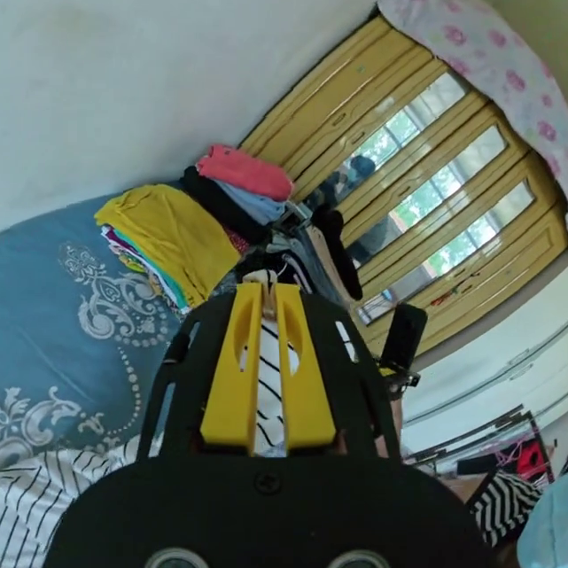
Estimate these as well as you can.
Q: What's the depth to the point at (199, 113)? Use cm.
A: Roughly 82.0 cm
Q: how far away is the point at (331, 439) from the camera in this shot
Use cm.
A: Roughly 6.1 cm
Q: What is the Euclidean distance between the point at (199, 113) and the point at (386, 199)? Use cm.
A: Roughly 104.4 cm
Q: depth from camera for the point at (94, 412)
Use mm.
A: Roughly 372 mm
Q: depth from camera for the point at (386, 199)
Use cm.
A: Roughly 130.8 cm
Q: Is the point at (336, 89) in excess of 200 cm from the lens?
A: No
